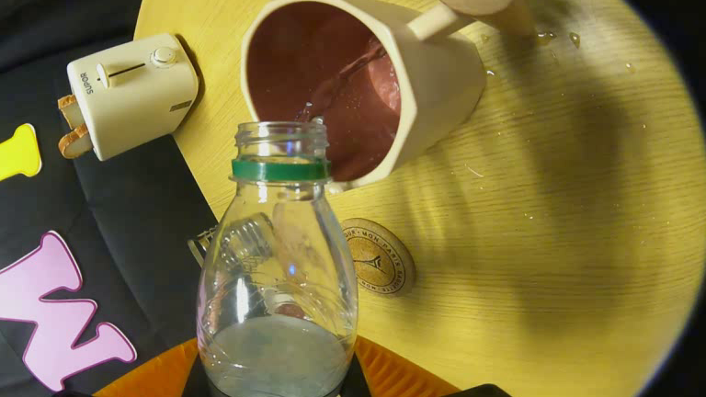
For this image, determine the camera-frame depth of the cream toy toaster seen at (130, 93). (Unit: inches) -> 10.1 inches
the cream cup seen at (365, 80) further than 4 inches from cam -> yes
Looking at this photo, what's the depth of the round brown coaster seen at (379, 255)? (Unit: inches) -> 11.0 inches
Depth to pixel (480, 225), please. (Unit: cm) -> 19.9 centimeters
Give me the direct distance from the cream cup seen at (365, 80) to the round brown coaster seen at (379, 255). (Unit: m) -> 0.178 meters
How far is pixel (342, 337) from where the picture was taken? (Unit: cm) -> 9.5 centimeters
